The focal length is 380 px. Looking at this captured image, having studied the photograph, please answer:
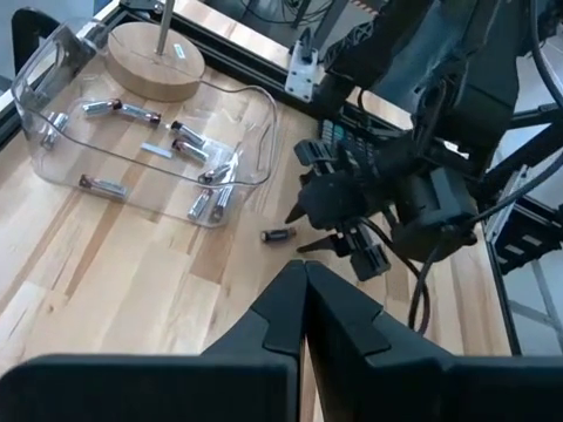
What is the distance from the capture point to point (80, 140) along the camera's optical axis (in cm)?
45.4

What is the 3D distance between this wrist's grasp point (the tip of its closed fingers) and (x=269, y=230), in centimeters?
39.3

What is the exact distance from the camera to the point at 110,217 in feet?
1.365

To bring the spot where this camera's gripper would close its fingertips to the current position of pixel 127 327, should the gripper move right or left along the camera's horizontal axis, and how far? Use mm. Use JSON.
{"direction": "left", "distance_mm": 157}

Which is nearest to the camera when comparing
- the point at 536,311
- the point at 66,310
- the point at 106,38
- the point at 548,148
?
the point at 66,310

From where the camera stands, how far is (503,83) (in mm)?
332

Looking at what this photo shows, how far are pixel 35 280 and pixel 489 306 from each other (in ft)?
2.051

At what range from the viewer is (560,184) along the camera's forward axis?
3038 millimetres

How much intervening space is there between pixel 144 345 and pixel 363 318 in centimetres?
34.1

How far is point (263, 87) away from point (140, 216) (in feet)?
1.141

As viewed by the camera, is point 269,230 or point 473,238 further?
point 269,230

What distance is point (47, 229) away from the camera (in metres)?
0.380

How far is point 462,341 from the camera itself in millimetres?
539

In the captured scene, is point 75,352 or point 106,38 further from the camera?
point 106,38

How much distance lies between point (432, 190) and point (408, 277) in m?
0.257

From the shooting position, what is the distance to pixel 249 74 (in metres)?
0.656

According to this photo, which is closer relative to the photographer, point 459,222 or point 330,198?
point 459,222

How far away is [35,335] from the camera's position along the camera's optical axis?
1.066 feet

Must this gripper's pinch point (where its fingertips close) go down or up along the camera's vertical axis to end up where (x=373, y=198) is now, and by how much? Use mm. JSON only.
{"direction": "up", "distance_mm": 33}

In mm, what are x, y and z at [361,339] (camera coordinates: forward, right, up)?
(64, 13, -21)

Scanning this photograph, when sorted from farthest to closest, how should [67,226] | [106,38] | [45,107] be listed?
[106,38]
[45,107]
[67,226]

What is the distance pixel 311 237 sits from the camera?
52.8cm

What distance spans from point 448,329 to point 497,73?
1.182 feet

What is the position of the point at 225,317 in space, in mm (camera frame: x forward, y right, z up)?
(410, -61, -115)

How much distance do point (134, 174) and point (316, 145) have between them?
224 millimetres

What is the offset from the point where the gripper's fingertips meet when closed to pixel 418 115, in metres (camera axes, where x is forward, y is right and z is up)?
(0.252, 0.121, 0.110)

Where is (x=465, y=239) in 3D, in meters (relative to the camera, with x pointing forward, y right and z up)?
(0.332, 0.159, -0.025)
